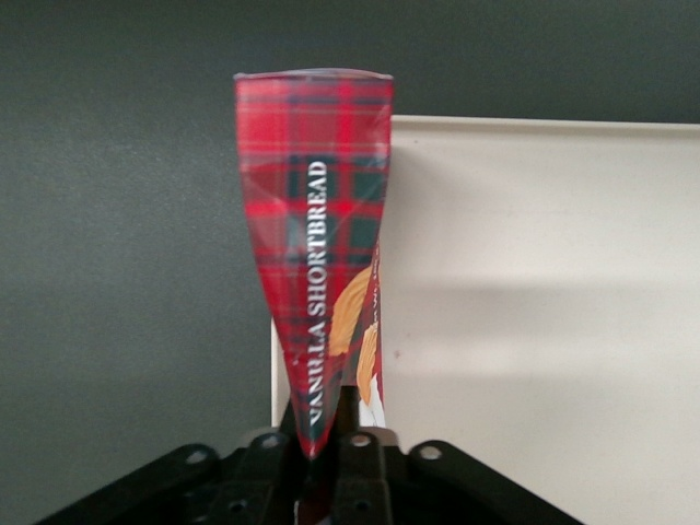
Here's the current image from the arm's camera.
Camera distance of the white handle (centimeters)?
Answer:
I can't answer that: there isn't a white handle in the photo.
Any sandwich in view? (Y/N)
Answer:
N.
